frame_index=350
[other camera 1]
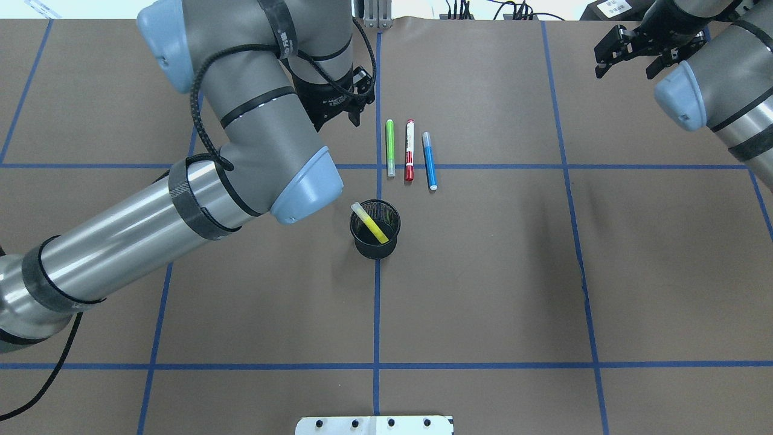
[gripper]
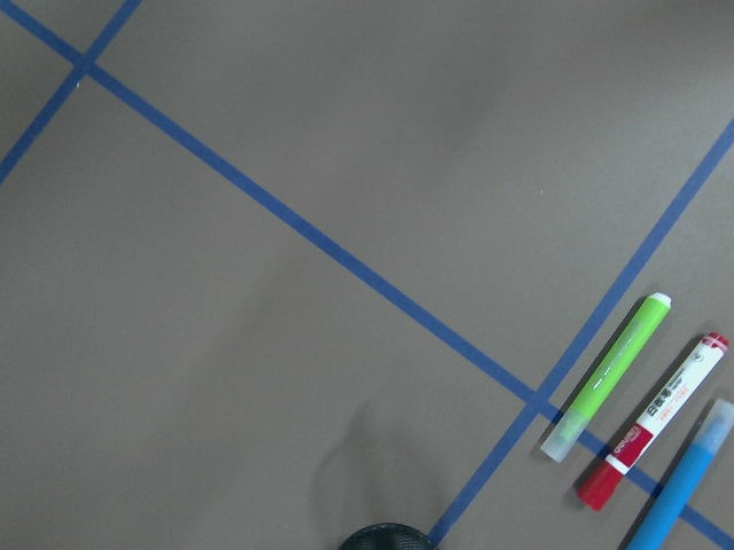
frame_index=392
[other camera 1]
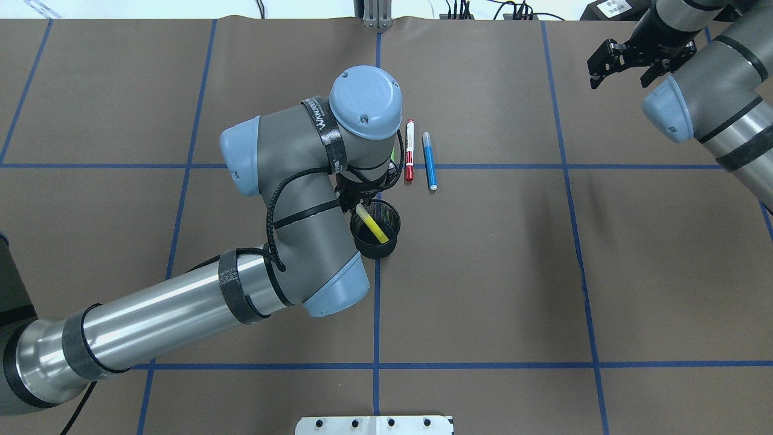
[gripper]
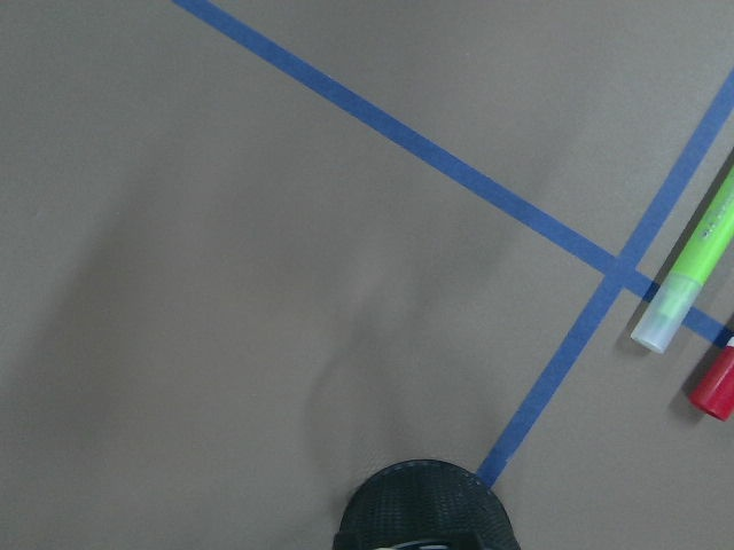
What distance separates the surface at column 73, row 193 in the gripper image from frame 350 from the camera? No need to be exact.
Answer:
0.38 m
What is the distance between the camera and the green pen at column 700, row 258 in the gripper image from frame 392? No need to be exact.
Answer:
0.24 m
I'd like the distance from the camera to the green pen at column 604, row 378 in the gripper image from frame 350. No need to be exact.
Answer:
0.35 m
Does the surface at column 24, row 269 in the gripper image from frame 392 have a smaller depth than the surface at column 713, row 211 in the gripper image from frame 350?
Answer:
Yep
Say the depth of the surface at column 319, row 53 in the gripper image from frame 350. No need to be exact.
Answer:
0.38 m
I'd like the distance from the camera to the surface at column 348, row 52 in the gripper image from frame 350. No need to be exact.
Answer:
0.38 m
